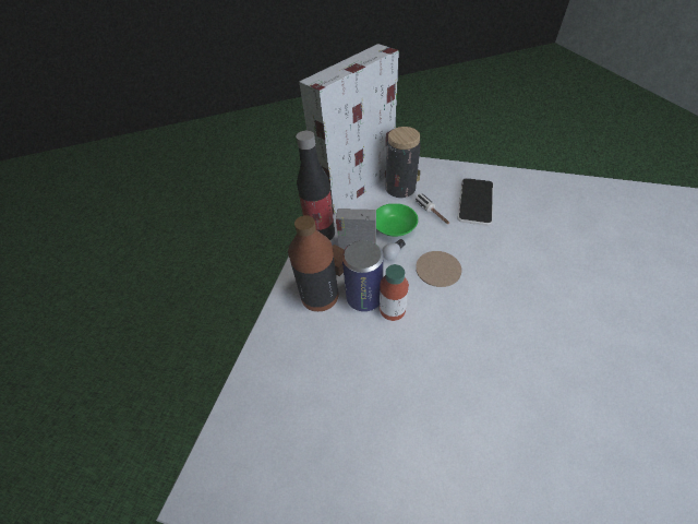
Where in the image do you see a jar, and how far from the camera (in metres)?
(402, 162), 0.751 metres

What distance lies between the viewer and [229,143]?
2.569m

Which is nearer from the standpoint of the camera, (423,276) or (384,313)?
(384,313)

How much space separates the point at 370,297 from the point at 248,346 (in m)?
0.223

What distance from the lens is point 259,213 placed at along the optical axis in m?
2.081

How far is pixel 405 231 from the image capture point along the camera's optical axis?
0.756m

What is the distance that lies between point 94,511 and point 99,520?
38 mm

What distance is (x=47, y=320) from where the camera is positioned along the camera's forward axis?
168.8 centimetres

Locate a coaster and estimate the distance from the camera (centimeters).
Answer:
(438,269), 69.1 centimeters

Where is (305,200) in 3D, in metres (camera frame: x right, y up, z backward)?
(-0.080, 0.114, -0.670)

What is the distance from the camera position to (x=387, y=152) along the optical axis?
2.497 feet

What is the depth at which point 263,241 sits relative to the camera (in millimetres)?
1934

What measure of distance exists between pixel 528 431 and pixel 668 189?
2.213ft

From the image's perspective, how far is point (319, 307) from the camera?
0.638 metres

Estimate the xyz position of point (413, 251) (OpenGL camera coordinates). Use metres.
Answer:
(0.131, 0.021, -0.728)

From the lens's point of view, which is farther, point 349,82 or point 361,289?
point 349,82

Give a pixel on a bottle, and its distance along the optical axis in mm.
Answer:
(394,293), 569 mm

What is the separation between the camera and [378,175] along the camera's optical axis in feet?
2.808

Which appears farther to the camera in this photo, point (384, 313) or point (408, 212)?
point (408, 212)

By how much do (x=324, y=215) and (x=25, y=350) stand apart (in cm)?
170.8

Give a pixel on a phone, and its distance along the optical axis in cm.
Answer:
(476, 202), 79.7 cm
